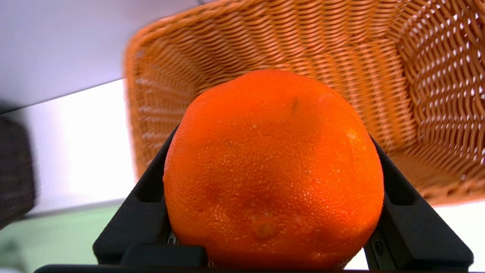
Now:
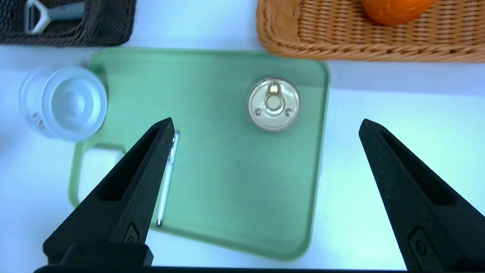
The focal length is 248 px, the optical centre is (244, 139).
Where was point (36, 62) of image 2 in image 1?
out of view
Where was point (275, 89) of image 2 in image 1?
hidden
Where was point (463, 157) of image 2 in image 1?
hidden
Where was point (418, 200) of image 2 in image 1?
on the gripper
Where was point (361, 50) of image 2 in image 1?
hidden
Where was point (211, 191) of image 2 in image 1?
out of view
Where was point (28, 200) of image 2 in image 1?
out of view
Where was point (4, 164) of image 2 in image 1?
out of view
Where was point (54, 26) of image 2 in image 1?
out of view
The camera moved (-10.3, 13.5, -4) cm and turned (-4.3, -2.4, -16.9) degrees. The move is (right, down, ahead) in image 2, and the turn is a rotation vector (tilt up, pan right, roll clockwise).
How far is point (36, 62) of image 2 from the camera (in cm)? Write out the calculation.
In image 1: out of view, so can't triangulate
Depth by eye ≈ 46.4 cm
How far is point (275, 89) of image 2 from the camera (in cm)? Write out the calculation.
In image 1: hidden, so can't triangulate
Depth by eye ≈ 29.8 cm
